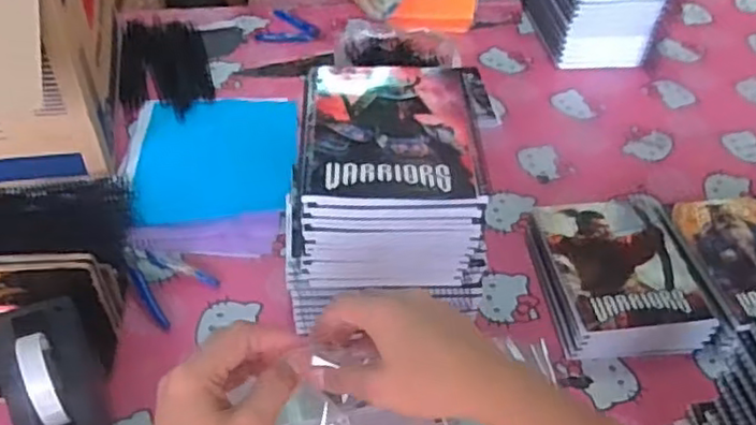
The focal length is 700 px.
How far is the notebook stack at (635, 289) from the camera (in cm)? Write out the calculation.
Opposite edges: (544, 291), (709, 293)
Physical span across the view ≈ 19.4 cm
Span in pixels = √((709 − 544)² + (293 − 291)²) = 165 px
Depth = focal length × physical span / span in pixels = 700 × 19.4 / 165 = 82.3 cm
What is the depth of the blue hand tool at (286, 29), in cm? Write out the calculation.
Opposite edges: (255, 31), (321, 31)
Physical span across the view ≈ 11.4 cm
Span in pixels = 321 − 255 = 66 px
Depth = focal length × physical span / span in pixels = 700 × 11.4 / 66 = 120.9 cm
